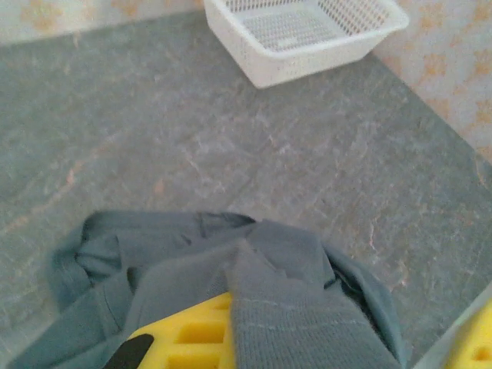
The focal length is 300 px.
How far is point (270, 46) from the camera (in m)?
0.596
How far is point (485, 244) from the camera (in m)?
0.471
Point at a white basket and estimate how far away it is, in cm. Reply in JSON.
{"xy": [280, 41], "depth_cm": 61.1}
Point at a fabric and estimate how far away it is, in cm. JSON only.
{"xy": [310, 309], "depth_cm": 7.3}
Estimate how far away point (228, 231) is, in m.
0.389
